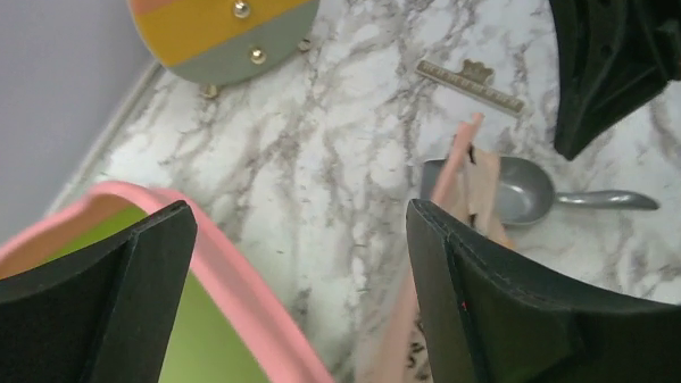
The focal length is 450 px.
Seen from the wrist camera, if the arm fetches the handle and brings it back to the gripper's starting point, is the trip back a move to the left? Yes
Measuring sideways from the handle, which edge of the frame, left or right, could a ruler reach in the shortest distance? Right
